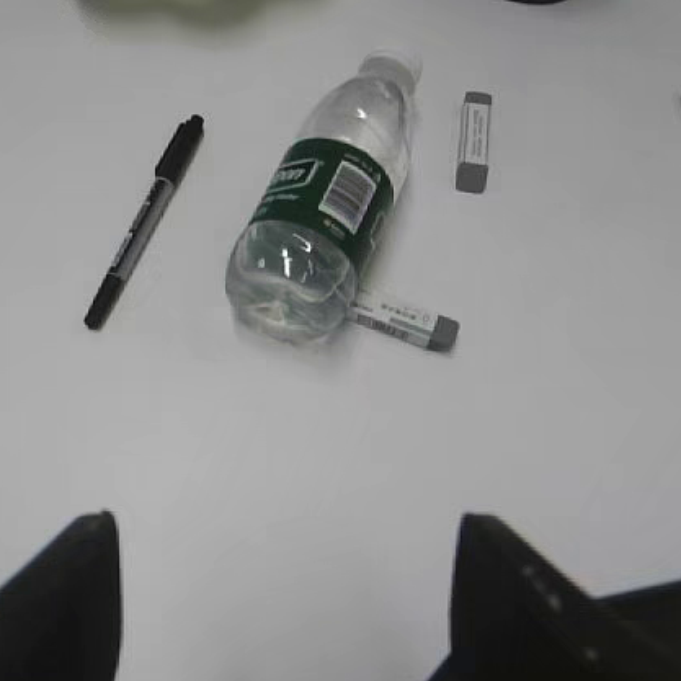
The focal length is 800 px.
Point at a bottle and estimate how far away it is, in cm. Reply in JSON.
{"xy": [304, 247], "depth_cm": 34.7}
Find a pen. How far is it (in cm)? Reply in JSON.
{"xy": [177, 157], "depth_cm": 42.7}
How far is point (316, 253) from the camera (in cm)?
34.7
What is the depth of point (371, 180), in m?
0.369
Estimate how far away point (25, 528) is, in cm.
33.8
